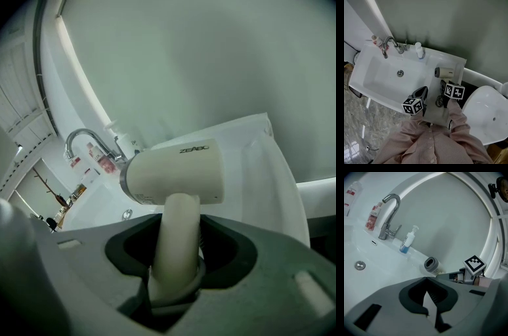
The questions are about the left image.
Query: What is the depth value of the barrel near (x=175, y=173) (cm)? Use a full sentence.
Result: The estimated depth of the barrel near (x=175, y=173) from the camera is 8.5 cm.
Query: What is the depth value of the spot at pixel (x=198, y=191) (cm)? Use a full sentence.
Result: The estimated depth of the spot at pixel (x=198, y=191) from the camera is 8.3 cm.
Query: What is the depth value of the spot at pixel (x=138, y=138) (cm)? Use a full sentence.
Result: The estimated depth of the spot at pixel (x=138, y=138) from the camera is 56.1 cm.
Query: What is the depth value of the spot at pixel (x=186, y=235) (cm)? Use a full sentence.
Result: The estimated depth of the spot at pixel (x=186, y=235) from the camera is 7.2 cm.
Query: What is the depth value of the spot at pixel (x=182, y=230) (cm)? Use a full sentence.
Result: The estimated depth of the spot at pixel (x=182, y=230) from the camera is 7.4 cm.
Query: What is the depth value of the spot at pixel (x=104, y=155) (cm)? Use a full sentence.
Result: The estimated depth of the spot at pixel (x=104, y=155) from the camera is 51.1 cm.
